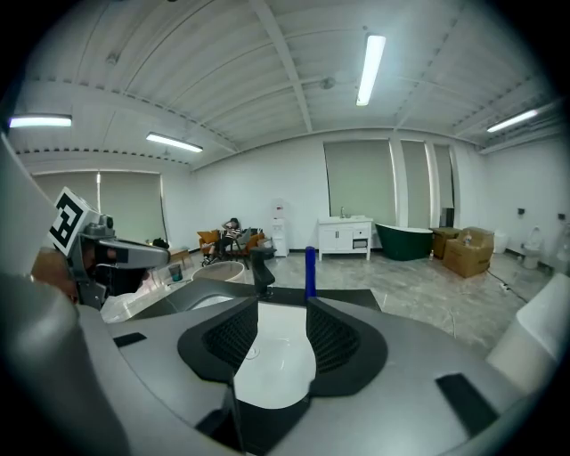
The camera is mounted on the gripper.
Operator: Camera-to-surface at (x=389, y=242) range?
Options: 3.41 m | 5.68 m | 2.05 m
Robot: 2.05 m
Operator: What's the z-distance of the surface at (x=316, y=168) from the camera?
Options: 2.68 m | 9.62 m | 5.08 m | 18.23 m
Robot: 2.68 m
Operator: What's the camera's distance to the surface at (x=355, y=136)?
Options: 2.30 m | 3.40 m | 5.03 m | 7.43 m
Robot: 2.30 m
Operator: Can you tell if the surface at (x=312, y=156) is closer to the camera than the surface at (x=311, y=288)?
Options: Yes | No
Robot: No
